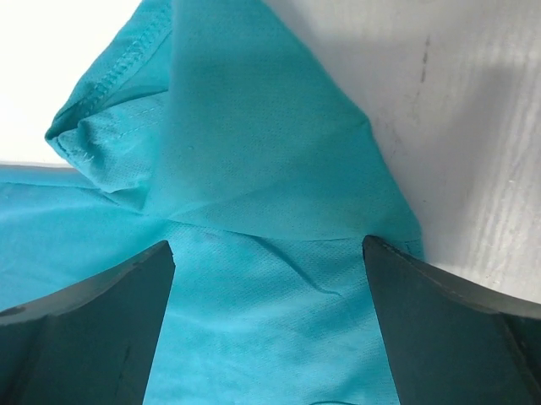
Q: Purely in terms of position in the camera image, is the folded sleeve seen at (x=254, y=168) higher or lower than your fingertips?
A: higher
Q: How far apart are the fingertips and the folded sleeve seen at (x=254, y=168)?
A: 37mm
